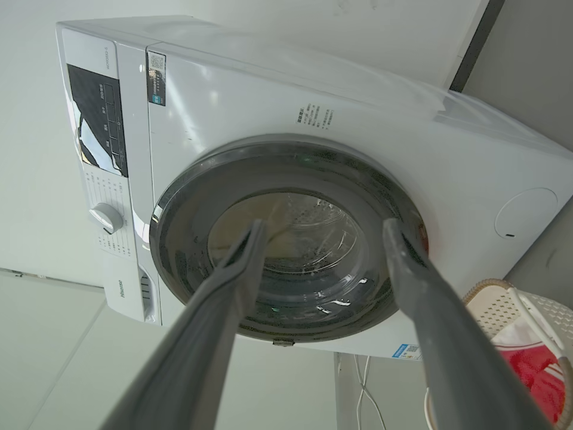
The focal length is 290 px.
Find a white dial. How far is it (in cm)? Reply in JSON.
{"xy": [106, 217], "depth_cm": 50.2}
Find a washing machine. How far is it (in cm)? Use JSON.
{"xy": [236, 127], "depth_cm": 41.7}
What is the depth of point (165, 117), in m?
0.409
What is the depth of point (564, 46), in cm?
60.1
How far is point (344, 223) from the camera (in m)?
0.559
